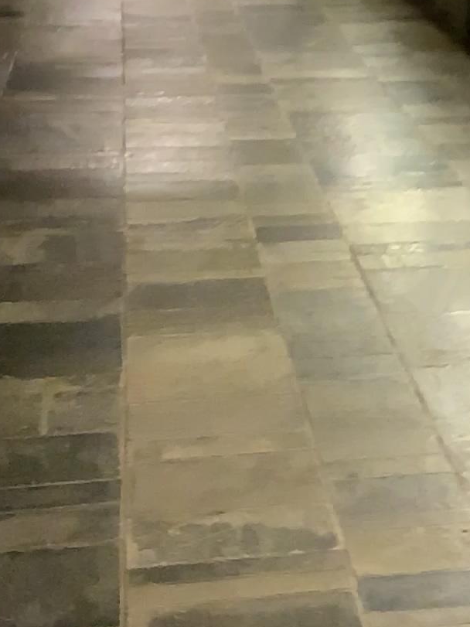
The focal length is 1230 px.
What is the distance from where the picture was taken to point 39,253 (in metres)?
4.08

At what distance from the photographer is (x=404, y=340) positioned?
11.4 feet

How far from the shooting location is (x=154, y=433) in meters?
3.04

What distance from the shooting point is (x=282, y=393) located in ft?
10.6

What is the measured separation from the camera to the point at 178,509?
9.03 ft

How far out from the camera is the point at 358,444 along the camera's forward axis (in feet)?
9.78

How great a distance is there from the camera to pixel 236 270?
12.9 ft

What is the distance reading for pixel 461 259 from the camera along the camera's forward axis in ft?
13.1

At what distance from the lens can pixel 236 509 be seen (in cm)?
275
